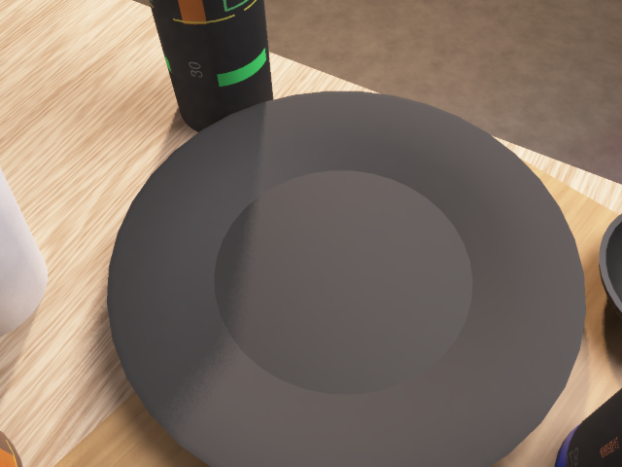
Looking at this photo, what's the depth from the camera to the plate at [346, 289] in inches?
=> 11.6 inches
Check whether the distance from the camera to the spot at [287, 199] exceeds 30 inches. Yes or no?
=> No
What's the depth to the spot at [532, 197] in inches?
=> 12.1 inches
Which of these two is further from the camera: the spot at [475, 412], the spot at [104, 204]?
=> The spot at [104, 204]
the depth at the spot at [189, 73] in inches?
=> 12.8 inches
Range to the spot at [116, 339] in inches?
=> 10.5 inches
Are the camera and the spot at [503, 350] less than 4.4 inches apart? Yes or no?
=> No
